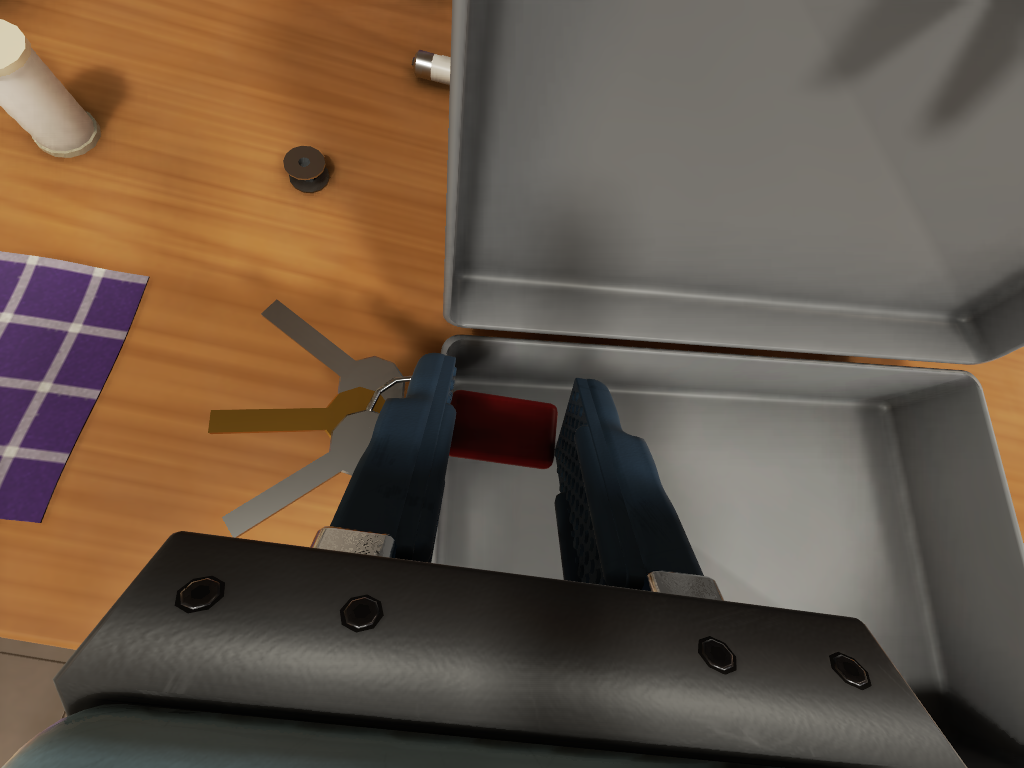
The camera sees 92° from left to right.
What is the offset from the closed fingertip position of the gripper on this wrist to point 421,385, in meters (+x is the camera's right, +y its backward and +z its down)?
(-0.022, 0.028, -0.006)

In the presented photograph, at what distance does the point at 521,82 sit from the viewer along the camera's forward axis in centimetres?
13.5

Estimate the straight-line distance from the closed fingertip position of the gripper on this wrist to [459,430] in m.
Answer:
0.017

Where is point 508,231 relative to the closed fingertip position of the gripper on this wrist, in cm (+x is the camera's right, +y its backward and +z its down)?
(0.0, -3.2, -6.4)

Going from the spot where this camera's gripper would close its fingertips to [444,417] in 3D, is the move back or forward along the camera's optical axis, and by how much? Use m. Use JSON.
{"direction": "back", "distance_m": 0.038}

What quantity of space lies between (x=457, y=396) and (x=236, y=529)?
0.074 meters

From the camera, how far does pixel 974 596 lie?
22.5 cm

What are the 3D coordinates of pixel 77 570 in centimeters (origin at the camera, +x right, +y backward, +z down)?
(-17.9, -20.4, 7.7)

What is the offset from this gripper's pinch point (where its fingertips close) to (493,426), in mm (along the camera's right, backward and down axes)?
(-5, -4, 7)

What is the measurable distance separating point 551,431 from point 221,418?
102mm

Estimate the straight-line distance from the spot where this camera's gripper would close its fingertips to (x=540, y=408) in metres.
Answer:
0.013

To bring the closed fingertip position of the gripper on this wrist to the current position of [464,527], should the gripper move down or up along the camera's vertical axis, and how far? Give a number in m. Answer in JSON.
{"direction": "down", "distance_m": 0.059}

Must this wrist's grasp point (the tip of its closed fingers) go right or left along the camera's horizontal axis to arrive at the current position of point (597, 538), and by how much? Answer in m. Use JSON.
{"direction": "right", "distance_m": 0.017}

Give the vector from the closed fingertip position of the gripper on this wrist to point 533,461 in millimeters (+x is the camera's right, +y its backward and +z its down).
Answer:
(8, -3, 18)

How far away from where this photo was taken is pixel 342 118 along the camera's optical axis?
0.284m

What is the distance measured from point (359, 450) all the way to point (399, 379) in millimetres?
26

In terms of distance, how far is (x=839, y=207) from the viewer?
175 mm

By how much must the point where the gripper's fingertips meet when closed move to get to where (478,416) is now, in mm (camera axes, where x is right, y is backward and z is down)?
(-9, -5, 4)

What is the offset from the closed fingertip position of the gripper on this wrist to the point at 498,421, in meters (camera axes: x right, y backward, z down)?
(-0.003, -0.005, 0.005)

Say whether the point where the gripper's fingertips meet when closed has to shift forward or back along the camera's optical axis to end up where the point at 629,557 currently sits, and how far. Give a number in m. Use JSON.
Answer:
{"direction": "back", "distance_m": 0.067}
